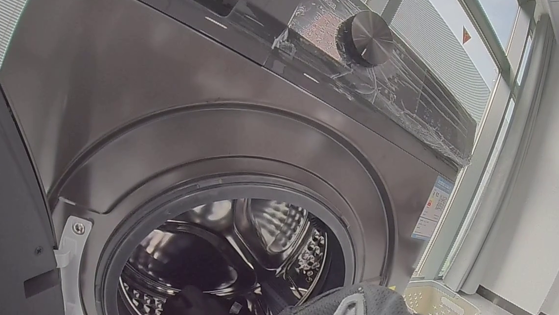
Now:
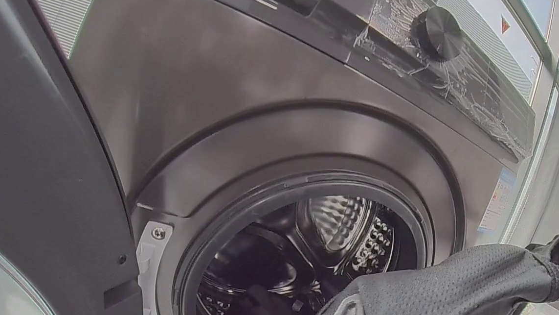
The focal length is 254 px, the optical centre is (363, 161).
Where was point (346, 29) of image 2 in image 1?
[265, 30]
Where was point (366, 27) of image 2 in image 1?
[286, 29]
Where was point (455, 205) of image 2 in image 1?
[386, 212]
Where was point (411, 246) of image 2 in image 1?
[339, 251]
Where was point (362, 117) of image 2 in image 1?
[282, 120]
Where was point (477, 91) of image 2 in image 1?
[409, 98]
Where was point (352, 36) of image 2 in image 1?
[271, 38]
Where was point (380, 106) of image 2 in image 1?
[301, 109]
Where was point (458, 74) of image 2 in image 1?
[387, 80]
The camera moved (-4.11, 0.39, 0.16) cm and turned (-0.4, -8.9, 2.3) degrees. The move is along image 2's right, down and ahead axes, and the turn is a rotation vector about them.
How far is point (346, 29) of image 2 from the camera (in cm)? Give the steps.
In image 1: (265, 30)
Lens distortion: too large to triangulate
Estimated depth ~ 20.5 cm
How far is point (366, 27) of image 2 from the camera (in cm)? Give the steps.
In image 1: (286, 29)
Lens distortion: too large to triangulate
Estimated depth ~ 21.0 cm
